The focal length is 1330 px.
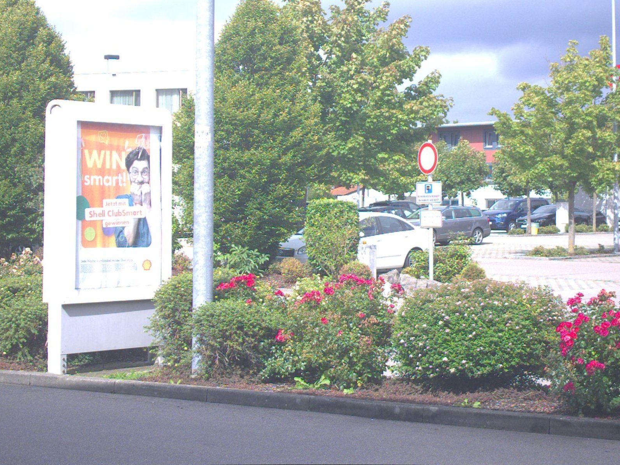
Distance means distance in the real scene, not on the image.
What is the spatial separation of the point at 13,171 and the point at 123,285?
19.6m

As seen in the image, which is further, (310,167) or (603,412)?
(310,167)

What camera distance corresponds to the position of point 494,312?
10265mm

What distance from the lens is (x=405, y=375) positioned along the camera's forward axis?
10860mm

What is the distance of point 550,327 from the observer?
10.4 m

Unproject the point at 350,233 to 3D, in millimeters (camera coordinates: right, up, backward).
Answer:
(774, -17, -25098)

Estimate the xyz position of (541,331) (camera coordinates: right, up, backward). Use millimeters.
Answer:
(1782, -759, -10236)

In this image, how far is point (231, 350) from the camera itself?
11606 millimetres

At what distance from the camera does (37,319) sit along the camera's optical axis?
13.6 metres

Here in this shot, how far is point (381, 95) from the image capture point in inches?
1227

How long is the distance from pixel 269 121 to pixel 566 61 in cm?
1501

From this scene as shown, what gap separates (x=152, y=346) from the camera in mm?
13795

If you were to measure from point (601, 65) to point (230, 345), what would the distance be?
2943 centimetres

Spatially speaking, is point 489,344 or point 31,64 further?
point 31,64

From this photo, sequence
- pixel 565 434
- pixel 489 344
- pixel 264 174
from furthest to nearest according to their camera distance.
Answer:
pixel 264 174 → pixel 489 344 → pixel 565 434

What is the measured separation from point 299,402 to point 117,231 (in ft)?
12.2

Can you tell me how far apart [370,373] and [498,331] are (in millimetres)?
1178

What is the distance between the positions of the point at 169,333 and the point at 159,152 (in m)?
2.01

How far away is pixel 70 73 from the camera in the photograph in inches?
1324

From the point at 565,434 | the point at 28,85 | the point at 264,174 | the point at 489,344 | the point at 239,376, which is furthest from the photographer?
the point at 28,85

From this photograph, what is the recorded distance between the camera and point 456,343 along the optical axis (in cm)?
1020

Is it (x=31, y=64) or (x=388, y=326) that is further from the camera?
(x=31, y=64)

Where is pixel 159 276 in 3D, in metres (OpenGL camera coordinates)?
(-1.56, -0.45, -13.81)
